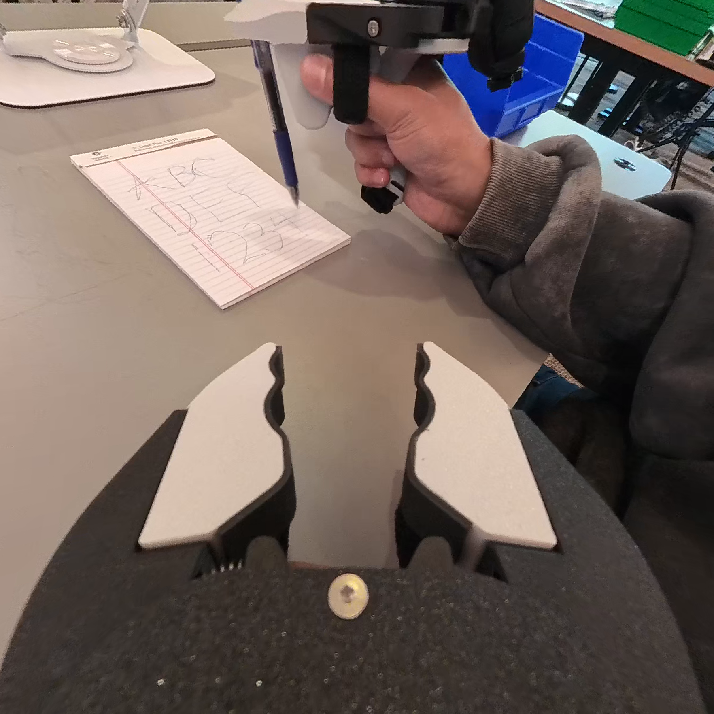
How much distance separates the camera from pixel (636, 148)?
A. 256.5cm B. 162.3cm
A

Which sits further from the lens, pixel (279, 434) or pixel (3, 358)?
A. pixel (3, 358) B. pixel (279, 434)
A

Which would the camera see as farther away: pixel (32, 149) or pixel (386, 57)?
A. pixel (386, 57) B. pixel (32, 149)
B

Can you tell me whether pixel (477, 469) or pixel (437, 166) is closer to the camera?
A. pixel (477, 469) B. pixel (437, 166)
A

